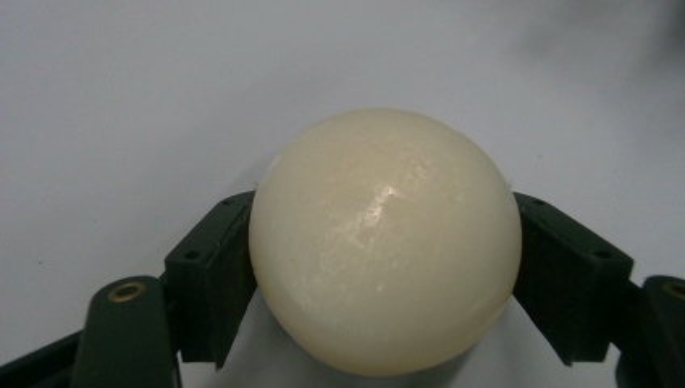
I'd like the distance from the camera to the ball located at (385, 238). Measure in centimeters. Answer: Roughly 7.0 cm.
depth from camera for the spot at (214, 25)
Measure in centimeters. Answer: Roughly 15.9 cm.
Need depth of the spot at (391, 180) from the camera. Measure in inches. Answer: Roughly 2.9 in.
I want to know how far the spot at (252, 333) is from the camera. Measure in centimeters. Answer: Roughly 10.1 cm.
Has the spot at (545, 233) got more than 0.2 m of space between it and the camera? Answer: No.
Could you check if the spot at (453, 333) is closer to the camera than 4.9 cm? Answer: No.
